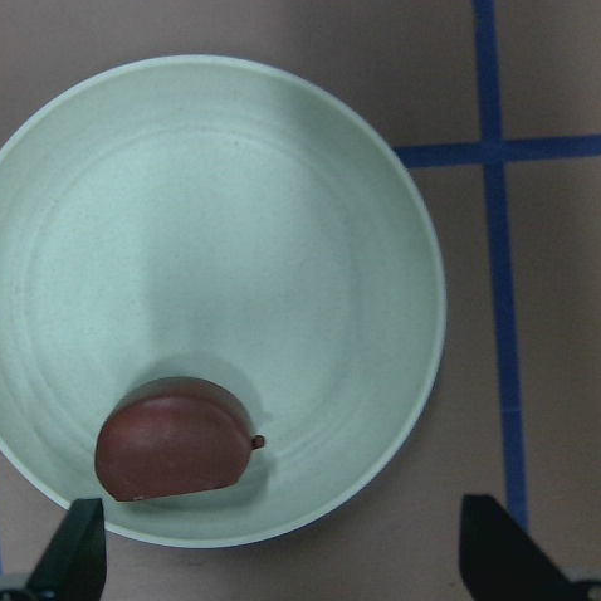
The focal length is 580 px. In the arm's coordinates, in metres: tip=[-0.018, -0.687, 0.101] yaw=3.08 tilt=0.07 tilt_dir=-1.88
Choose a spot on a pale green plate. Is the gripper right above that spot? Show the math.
Pale green plate: at (195, 216)
Where the gripper would land: (259, 428)
Error right in the picture ≈ -0.026 m
Error up in the picture ≈ 0.092 m
Picture right, in the arm's axes = (cos(yaw), sin(yaw)) = (cos(3.08), sin(3.08)) = (-0.998, 0.062)
Picture up, in the arm's axes = (-sin(yaw), cos(yaw)) = (-0.062, -0.998)
Move = error right · picture right + error up · picture up = -0.026 · (-0.998, 0.062) + 0.092 · (-0.062, -0.998) = (0.020, -0.093) m
Target = tip + move = (-0.018, -0.687) + (0.020, -0.093) = (0.002, -0.780) m
Distance to move = √(0.020² + (-0.093)²) = 0.095 m
Lined up (within 0.02 m)? 0.095 ≥ 0.02, so no
